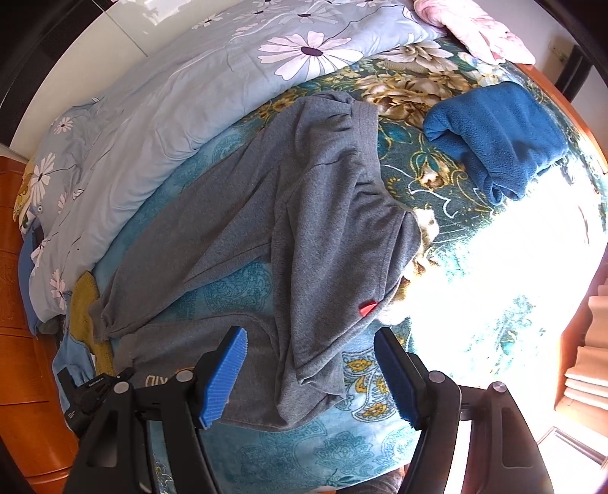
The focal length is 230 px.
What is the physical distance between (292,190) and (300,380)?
0.762 feet

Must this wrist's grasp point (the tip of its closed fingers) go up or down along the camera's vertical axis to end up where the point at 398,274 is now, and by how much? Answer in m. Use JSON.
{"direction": "up", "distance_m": 0.029}

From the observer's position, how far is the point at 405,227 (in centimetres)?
23.4

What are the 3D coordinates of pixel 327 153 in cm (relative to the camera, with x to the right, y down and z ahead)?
(2.4, -13.9, 26.0)

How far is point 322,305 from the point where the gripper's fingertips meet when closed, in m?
0.12

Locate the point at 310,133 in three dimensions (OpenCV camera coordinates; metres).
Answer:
(0.003, -0.194, 0.298)

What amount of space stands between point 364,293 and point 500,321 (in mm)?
220

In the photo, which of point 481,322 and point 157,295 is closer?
point 481,322

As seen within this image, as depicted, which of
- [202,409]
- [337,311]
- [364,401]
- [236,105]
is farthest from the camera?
[236,105]

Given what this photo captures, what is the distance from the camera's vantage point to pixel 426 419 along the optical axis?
0.195 ft

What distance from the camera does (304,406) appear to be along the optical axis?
0.26 m

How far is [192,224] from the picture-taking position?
36.2 centimetres

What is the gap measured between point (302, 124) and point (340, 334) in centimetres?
29.4

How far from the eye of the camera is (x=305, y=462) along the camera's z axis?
271 millimetres

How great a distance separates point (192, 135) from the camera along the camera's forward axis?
365mm

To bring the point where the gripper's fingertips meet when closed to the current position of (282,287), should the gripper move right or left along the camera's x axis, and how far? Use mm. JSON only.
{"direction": "left", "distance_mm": 33}

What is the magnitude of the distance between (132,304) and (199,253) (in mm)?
213

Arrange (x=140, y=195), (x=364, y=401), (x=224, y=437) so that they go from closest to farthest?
(x=364, y=401), (x=224, y=437), (x=140, y=195)

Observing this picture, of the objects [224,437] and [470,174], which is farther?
[224,437]

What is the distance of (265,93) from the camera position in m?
0.35

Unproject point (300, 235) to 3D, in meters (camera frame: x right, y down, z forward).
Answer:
(-0.009, -0.035, 0.256)

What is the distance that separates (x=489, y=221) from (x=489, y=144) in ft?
0.38

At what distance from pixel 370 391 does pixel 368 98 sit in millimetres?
481

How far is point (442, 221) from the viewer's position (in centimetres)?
28.1

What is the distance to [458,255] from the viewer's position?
0.27 metres

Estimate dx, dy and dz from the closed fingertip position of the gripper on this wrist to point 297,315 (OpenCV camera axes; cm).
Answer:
(-1.3, 1.6, 12.0)

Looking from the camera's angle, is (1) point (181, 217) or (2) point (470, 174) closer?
(2) point (470, 174)
